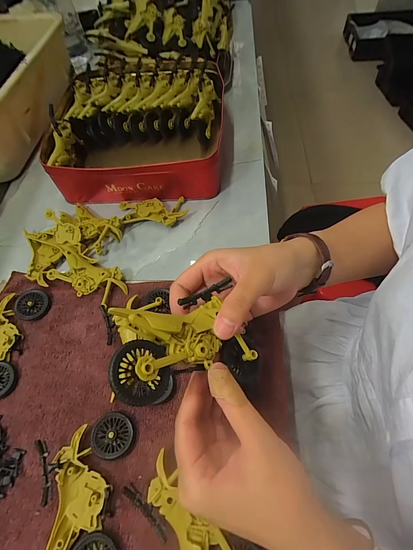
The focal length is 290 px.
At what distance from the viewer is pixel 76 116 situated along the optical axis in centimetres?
42.8

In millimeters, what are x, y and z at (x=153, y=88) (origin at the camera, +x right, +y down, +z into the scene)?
(-83, -290, 444)

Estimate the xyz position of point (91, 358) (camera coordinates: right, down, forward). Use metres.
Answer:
(-0.121, 0.088, 0.301)

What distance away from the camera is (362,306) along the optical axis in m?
0.419

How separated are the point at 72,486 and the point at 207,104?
1.578ft

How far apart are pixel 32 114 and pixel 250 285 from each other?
1.585 feet

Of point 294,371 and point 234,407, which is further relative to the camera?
point 294,371

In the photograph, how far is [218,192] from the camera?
0.409m

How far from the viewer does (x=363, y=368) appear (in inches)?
11.35

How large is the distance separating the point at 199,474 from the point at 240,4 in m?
0.889

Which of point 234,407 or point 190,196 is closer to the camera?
point 234,407

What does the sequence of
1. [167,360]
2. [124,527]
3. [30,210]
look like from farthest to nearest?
[30,210]
[124,527]
[167,360]

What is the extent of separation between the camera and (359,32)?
6.483 ft

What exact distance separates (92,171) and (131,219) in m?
0.074

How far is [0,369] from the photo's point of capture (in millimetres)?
294

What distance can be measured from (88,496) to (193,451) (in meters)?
0.134

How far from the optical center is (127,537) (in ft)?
0.752

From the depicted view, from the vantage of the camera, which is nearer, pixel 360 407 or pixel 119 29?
pixel 360 407

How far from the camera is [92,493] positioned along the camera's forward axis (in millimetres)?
239

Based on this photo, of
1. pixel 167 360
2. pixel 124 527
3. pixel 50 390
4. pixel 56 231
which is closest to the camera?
pixel 167 360

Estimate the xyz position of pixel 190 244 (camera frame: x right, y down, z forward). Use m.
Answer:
(-0.021, -0.040, 0.372)

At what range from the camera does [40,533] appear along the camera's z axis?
233 mm

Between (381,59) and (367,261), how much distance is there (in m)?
2.288
